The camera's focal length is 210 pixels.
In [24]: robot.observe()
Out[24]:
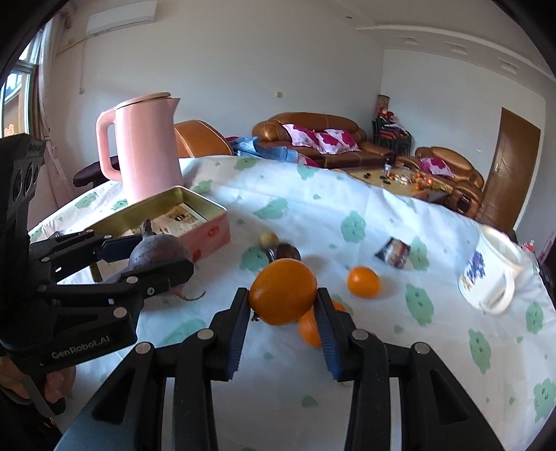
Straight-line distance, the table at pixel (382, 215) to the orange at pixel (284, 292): 29.5 cm.
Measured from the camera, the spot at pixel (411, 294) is 22.8 cm away.
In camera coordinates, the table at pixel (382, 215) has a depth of 33.4 cm.
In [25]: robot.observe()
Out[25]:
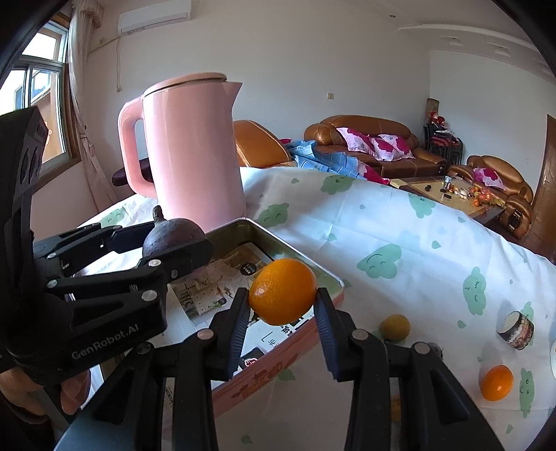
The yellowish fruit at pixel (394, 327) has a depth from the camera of 15.6 cm.
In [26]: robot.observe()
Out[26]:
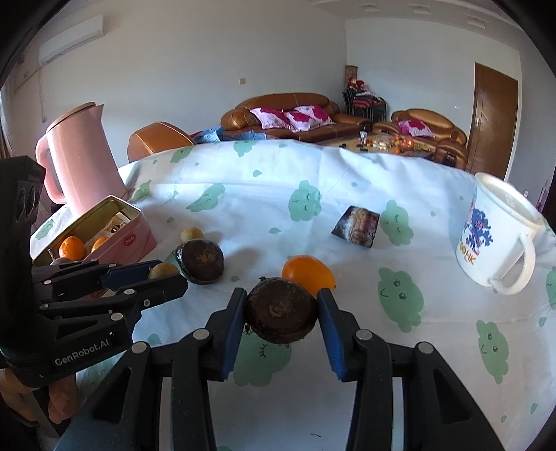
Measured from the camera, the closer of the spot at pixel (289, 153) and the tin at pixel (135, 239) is the tin at pixel (135, 239).
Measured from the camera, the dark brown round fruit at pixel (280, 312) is 10.2 cm away.
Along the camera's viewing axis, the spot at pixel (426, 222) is 22.3 cm out.
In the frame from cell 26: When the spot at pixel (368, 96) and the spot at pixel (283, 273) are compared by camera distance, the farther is the spot at pixel (368, 96).
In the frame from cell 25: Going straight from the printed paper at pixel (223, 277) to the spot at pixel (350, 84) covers 312.7 cm.
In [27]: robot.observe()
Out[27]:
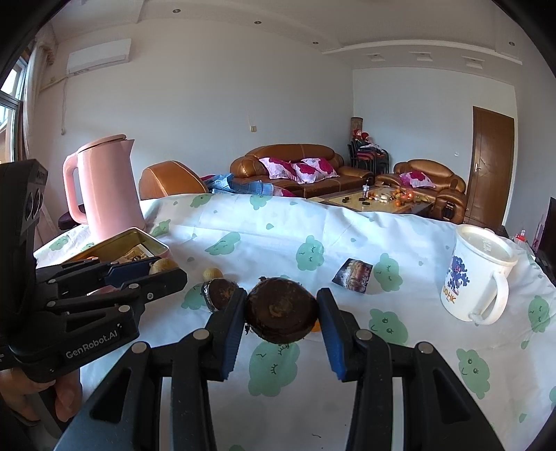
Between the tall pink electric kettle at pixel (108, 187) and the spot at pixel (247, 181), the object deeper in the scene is the spot at pixel (247, 181).
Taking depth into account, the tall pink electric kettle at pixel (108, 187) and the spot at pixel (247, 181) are 208.0 cm apart.
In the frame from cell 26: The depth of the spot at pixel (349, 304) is 15.8 cm.
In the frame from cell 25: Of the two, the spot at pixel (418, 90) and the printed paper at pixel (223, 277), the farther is the spot at pixel (418, 90).
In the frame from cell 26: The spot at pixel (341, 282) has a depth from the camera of 17.7 cm.
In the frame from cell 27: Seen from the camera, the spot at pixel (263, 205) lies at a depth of 38.1 cm.
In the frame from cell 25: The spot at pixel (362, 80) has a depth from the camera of 224.3 cm.
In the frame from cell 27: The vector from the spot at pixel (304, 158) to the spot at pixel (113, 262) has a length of 315.9 cm.
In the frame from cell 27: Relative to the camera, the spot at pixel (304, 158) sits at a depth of 300.4 cm.
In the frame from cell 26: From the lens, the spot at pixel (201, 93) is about 198.7 cm away.
